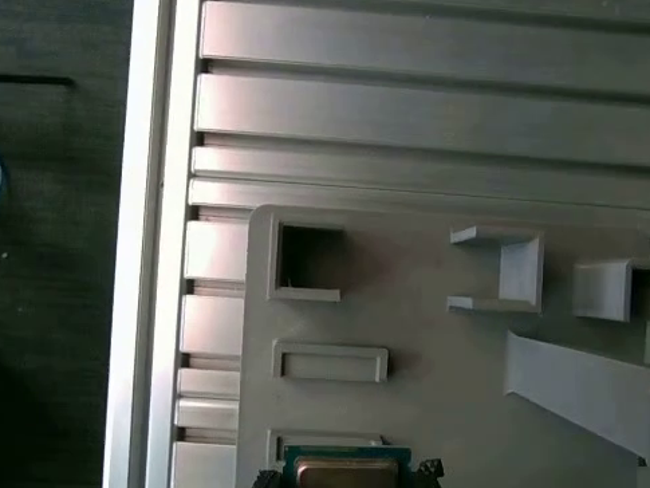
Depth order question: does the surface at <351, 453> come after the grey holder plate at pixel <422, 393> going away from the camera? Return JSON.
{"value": false}
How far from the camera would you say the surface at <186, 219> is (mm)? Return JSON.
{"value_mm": 288}
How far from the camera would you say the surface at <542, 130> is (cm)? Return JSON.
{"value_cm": 29.9}
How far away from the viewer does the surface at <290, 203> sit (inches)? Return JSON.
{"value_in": 11.5}
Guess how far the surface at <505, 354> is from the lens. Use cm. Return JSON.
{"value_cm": 28.3}
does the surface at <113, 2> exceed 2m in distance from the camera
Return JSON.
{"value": false}
